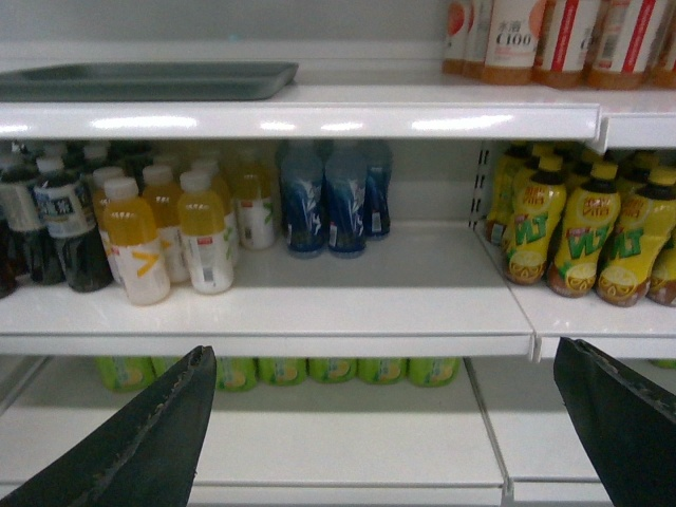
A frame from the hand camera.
(1) In terms of distance from the camera, does the point at (442, 263) exceed the point at (57, 206)? True or false?
Solution: true
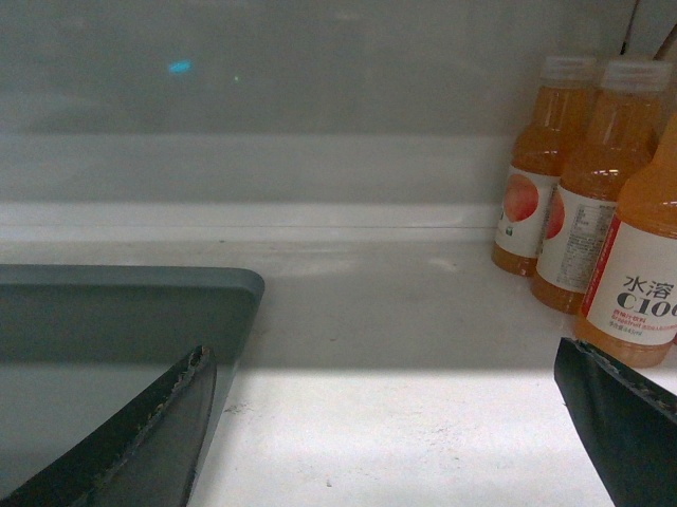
(2) In terms of distance from the camera, does the point at (617, 182) exceed the point at (492, 307)? True or false?
Solution: false
